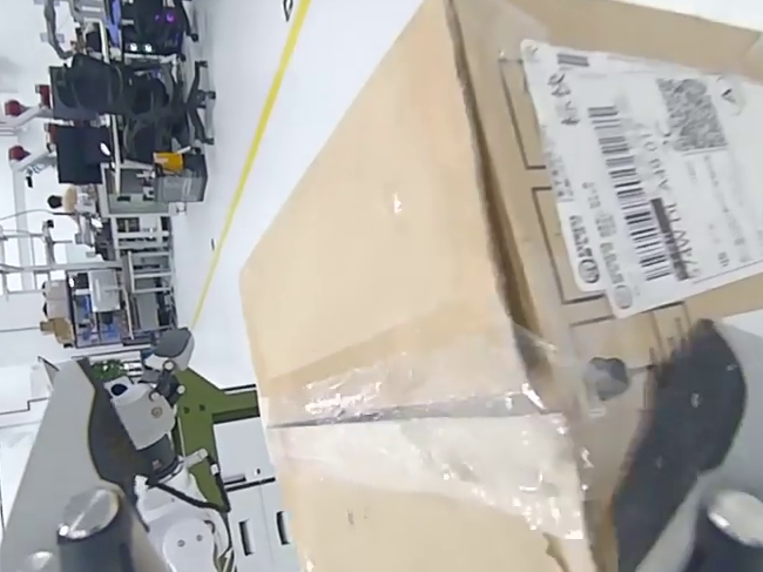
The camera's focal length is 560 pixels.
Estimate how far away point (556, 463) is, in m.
0.146
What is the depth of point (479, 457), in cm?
17.8
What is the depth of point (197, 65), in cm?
375.0
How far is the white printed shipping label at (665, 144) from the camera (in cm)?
18.0
